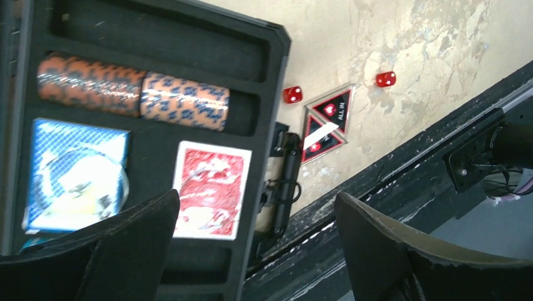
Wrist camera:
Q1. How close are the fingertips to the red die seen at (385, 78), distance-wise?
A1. Roughly 26.8 cm.

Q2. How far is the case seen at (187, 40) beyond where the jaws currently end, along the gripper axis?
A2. Roughly 16.5 cm.

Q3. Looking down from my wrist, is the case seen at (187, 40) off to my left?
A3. Yes.

